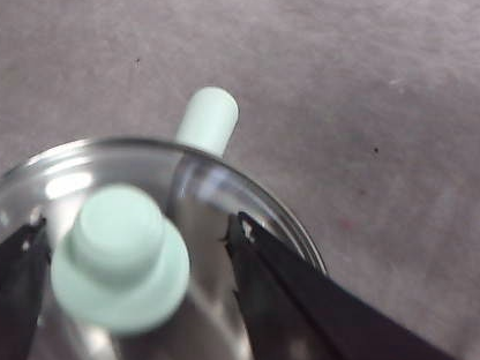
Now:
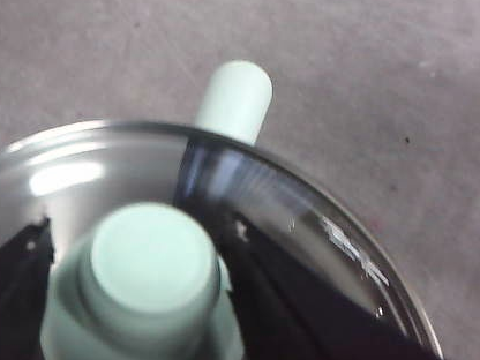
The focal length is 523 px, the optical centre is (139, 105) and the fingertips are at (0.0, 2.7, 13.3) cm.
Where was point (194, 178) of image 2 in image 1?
[170, 182]
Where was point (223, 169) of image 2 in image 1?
[188, 172]
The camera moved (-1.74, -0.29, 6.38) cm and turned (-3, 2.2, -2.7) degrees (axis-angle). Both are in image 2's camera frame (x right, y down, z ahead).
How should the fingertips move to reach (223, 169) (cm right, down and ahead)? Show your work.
In image 1: (188, 172)
Lens distortion: small
With the camera's turn undone = (188, 172) rotated by (3, -2.2, 2.7) degrees = (165, 146)
Shift in x = 165 - 223 = -58 px
Pixels from centre = 165 - 139 = 26 px
Depth = (focal length × move right - pixels from centre × move ahead) / shift = (523 × (-1.74) - 26 × 6.38) / (-58) = (-910.02 - 165.88) / (-58) = -1075.9 / (-58) = 18.6 cm
Right of the camera = (x - centre x) × depth / focal length = (223 - 139) × 18.6 / 523 = 3.0 cm
Down from the camera = (y - centre y) × depth / focal length = (169 - 105) × 18.6 / 523 = 2.3 cm
Offset = (right, down, depth) - fingertips = (3.0, 2.3, 18.6) - (0.0, 2.7, 13.3) = (3.0, -0.4, 5.3) cm
Would the fingertips close on that exact spot? no
